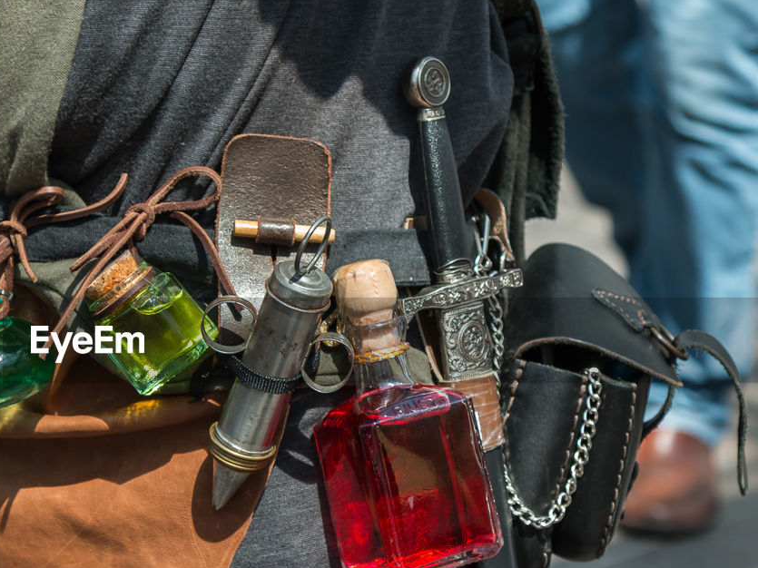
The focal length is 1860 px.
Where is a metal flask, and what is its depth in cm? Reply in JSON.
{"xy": [270, 367], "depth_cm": 95.1}
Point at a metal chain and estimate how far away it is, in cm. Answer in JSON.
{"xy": [584, 426], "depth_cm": 104.7}
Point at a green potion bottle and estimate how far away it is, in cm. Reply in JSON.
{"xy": [144, 321], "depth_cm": 97.4}
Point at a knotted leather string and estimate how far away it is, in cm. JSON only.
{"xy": [141, 226], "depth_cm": 98.7}
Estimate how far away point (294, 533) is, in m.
1.008
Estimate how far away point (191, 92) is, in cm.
98.1
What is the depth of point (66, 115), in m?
0.981
